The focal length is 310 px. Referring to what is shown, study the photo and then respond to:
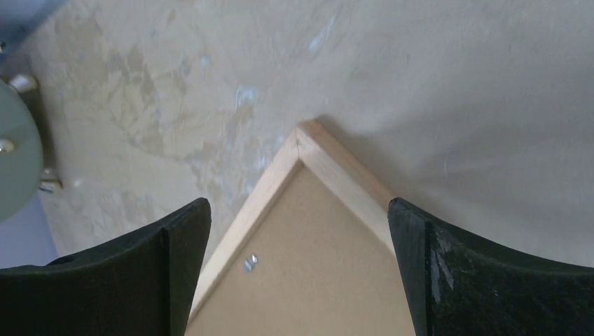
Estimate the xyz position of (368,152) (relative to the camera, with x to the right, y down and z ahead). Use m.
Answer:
(0.037, -0.012, 0.173)

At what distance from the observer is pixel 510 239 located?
5.63 inches

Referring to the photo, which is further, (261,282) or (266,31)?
(261,282)

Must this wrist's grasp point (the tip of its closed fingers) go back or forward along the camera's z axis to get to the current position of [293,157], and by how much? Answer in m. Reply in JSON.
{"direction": "forward", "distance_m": 0.051}

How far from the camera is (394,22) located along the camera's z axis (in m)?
0.149

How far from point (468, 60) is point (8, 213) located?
56.7cm

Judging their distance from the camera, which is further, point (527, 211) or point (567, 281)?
point (527, 211)

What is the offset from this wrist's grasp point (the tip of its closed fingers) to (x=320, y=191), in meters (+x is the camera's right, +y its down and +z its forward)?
(0.013, -0.003, 0.048)

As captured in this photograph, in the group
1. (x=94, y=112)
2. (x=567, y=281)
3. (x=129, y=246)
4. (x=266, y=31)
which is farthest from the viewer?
(x=94, y=112)

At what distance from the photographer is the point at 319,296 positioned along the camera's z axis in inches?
8.69

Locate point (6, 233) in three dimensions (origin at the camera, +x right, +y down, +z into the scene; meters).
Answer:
(-0.519, 0.105, 0.527)

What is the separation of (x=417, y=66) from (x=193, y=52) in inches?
6.64

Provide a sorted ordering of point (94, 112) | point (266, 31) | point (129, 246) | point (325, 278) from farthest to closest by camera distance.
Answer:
point (94, 112)
point (325, 278)
point (266, 31)
point (129, 246)

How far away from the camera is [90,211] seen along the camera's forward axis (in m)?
0.426

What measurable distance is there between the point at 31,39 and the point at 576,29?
1.828ft

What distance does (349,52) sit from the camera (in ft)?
0.541

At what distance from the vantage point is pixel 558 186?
128 mm

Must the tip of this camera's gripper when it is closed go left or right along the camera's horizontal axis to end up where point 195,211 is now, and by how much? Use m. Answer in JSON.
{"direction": "left", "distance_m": 0.043}

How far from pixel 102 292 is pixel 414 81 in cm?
14.9

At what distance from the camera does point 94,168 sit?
384 mm

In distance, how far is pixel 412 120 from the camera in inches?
6.11

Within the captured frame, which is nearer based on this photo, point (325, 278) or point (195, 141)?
point (325, 278)

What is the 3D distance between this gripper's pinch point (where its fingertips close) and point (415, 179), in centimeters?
6.4

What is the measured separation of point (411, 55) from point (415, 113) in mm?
28

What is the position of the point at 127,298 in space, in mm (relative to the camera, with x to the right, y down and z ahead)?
(-46, 33, 79)

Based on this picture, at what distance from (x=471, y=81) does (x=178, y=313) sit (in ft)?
0.510

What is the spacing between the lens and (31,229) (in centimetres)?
54.9
